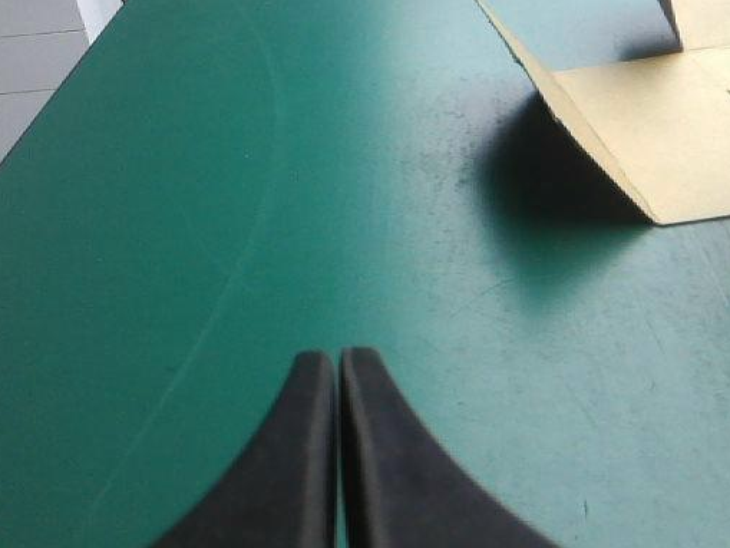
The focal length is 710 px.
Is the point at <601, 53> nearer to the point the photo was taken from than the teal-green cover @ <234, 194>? Nope
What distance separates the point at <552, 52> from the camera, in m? The camera is 0.55 m from the point at <552, 52>.
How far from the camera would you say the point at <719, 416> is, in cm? The depth is 31 cm.
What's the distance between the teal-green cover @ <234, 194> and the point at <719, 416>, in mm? roughly 286 mm
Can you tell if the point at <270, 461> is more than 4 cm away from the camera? Yep
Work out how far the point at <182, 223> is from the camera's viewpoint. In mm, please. About 425 mm from the camera.
